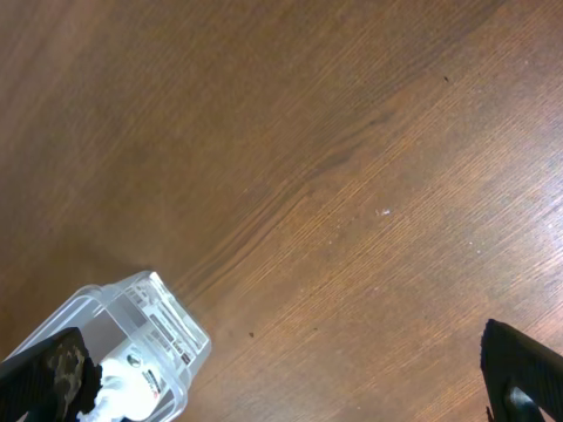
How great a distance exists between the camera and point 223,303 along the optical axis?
39.6 centimetres

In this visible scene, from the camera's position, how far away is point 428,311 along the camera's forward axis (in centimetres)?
35.7

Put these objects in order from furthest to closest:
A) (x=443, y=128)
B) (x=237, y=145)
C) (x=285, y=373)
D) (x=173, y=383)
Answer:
(x=285, y=373) > (x=237, y=145) > (x=443, y=128) > (x=173, y=383)

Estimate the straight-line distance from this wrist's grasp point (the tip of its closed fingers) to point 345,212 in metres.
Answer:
0.27

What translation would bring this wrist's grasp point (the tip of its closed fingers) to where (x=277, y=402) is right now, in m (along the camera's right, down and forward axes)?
(-0.001, 0.167, 0.305)

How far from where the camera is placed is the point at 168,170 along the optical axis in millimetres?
387

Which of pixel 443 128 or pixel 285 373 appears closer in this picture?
pixel 443 128

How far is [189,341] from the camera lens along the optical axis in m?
0.36

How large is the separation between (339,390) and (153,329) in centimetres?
19.5

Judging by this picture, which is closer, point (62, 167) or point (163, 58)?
point (163, 58)

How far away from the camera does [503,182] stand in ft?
1.08

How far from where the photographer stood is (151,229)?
1.313 feet

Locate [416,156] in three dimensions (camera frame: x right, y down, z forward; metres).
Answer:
(0.119, -0.048, 0.339)

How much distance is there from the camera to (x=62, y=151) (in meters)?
0.41

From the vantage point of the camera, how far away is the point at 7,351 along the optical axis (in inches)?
18.27

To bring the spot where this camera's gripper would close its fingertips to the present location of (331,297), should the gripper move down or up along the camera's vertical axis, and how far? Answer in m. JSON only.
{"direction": "down", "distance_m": 0.049}

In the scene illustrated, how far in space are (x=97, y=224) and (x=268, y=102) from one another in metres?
0.23

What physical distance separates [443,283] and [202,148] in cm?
26.2

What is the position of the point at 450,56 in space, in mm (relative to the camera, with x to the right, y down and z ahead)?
(143, -130, 323)

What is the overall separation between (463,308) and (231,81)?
30.2 cm

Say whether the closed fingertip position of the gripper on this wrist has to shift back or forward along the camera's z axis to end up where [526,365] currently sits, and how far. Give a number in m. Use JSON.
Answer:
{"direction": "back", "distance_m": 0.023}

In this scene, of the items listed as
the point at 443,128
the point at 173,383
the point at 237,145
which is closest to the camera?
the point at 173,383

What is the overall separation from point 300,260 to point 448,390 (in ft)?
0.61

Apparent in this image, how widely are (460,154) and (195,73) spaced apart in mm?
256

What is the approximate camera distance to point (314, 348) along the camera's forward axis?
0.38 metres

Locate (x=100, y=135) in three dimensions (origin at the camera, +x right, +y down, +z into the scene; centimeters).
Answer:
(-19.3, -8.1, 39.7)

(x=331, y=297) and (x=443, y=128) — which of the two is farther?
(x=331, y=297)
